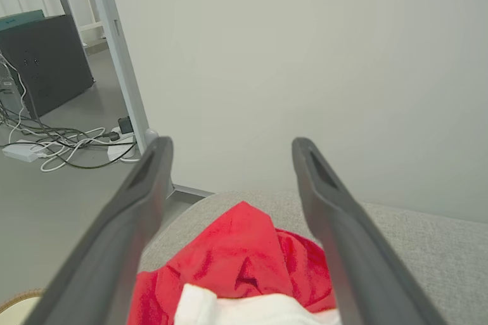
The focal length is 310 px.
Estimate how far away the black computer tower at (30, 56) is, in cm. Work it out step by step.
True size ≈ 44.0 cm
Edge pixels: (20, 24), (48, 110)
Apparent size = sqrt((48 - 20)^2 + (110 - 24)^2) = 90 px
Distance from the camera = focal length * true size / apparent size = 310 * 44.0 / 90 = 151.6 cm
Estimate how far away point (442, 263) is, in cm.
22.4
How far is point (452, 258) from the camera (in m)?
0.23
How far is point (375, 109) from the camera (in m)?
0.50
